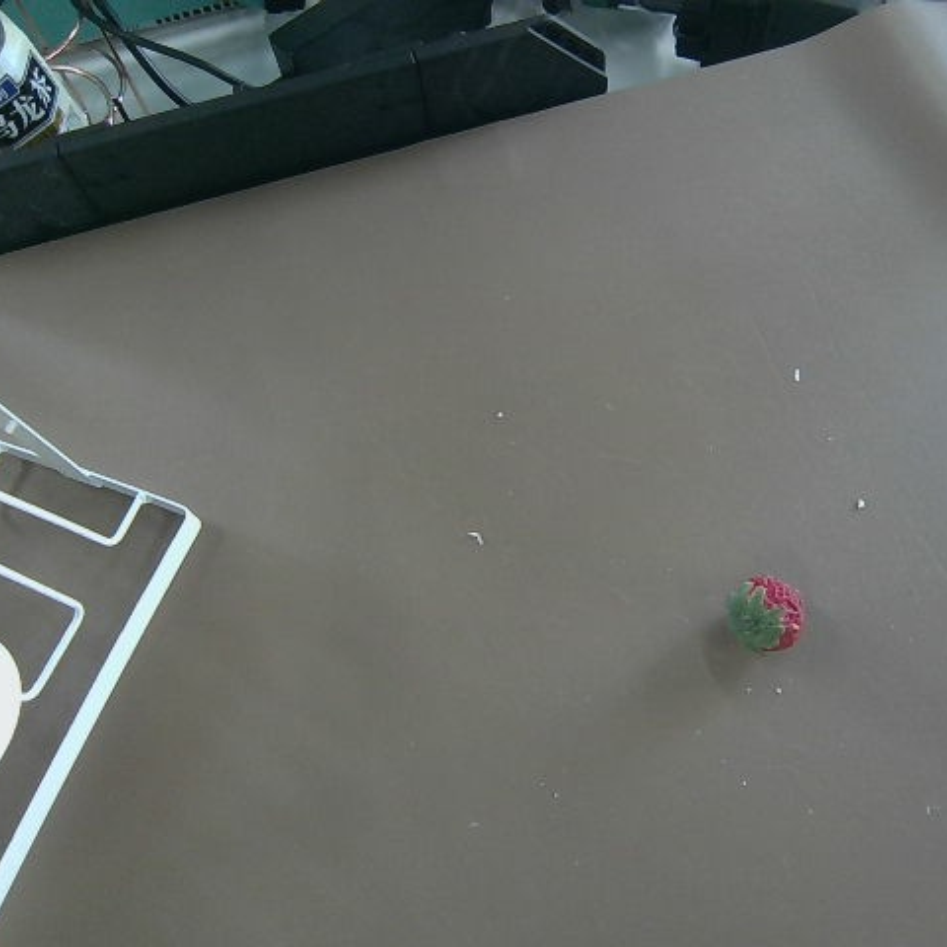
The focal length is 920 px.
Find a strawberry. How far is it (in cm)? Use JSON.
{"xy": [768, 610], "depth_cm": 37.6}
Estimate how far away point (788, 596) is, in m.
0.381
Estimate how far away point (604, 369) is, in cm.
45.5
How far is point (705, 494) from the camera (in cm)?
42.8
